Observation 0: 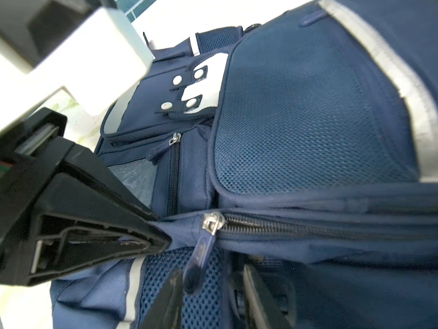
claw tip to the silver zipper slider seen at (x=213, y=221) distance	25 mm
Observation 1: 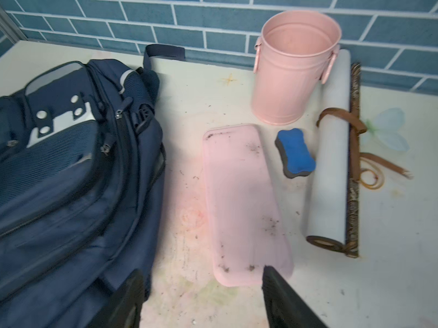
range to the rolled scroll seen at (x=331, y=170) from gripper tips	232 mm
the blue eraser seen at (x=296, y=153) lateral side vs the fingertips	right
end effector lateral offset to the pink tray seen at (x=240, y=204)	right by 53 mm
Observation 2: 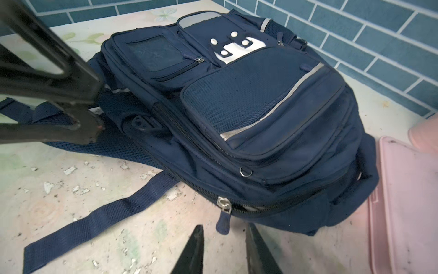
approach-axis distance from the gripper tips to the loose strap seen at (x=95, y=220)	54 mm
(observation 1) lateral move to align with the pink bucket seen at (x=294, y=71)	right by 123 mm
